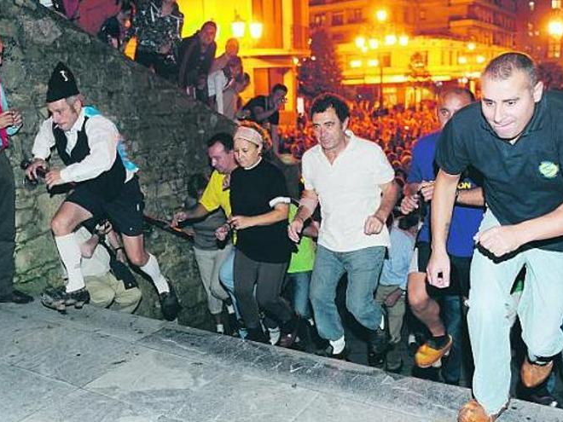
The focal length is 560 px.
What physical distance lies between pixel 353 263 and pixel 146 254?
2.39 metres

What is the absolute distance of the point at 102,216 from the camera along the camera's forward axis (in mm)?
5875

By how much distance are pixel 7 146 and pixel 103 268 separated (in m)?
1.56

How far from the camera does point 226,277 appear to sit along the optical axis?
604cm

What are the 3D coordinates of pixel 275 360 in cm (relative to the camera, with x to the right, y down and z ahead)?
(-4, 111, 416)

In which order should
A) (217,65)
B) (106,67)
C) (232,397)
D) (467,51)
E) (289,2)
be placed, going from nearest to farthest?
1. (232,397)
2. (106,67)
3. (217,65)
4. (289,2)
5. (467,51)

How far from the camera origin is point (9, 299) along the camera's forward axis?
557cm

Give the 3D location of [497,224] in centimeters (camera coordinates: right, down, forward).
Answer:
(129, 8, 331)

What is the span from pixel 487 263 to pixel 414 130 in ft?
60.2

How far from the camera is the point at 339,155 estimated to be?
15.8 feet

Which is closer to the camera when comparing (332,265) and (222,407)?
(222,407)

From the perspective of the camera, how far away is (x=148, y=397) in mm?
3722

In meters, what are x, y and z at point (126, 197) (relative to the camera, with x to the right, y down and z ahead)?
(-1.54, -0.14, 5.59)

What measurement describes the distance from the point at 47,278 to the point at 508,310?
487cm

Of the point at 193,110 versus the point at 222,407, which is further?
the point at 193,110

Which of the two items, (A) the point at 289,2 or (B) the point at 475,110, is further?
(A) the point at 289,2

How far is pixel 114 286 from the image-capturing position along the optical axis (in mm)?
6077

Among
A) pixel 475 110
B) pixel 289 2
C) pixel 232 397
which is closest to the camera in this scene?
pixel 475 110

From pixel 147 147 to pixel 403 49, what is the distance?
191 feet

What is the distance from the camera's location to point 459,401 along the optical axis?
3.44 m

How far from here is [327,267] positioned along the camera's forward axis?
490 cm

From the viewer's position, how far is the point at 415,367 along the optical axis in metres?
4.96

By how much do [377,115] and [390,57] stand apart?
3603 cm
